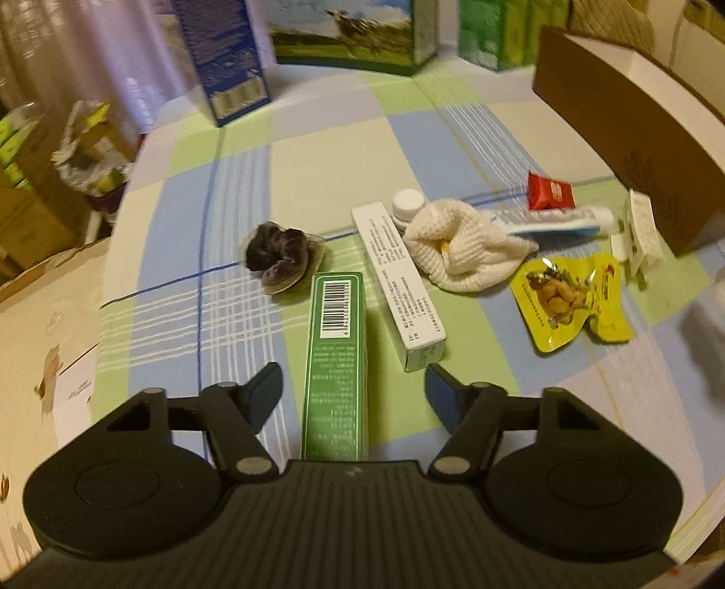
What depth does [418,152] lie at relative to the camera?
34.4 cm

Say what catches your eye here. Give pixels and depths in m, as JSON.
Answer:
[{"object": "cream knitted cloth", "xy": [462, 249], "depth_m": 0.220}, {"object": "tablecloth", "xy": [317, 150], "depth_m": 0.362}, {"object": "rigid green carton", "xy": [338, 363], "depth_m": 0.175}, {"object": "snack pouch", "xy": [571, 301], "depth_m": 0.216}, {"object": "tube", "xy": [548, 221], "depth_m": 0.244}, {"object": "small packet", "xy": [551, 196], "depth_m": 0.267}]

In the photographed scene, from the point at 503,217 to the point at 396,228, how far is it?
90 mm

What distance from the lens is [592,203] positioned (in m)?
0.288

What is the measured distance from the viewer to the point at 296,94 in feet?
1.466

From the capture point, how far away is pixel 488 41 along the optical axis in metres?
0.412

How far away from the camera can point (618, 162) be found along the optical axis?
29.5 cm

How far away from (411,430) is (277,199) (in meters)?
0.246

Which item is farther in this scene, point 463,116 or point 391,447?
point 463,116

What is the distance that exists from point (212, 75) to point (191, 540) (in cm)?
47.8

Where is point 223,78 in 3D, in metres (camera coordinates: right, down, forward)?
(-0.175, -0.280, 0.366)

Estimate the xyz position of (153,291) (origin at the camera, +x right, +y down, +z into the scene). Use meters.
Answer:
(-0.192, 0.004, 0.284)

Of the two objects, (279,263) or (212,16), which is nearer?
(279,263)

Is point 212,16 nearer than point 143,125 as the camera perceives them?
Yes

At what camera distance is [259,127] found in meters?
0.405

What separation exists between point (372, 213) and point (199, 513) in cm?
23.5

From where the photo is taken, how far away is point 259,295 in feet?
0.887

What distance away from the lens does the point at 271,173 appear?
34.9 cm
